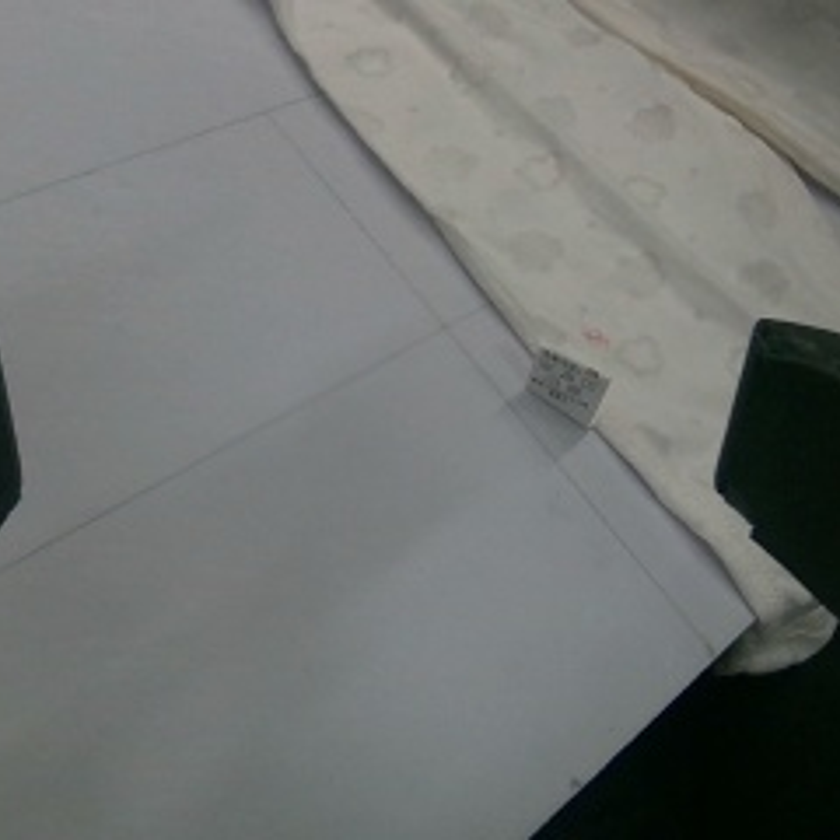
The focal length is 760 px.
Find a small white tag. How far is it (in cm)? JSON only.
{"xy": [565, 379], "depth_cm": 19.6}
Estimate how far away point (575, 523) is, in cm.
19.3
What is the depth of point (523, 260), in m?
0.227
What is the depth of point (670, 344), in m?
0.221
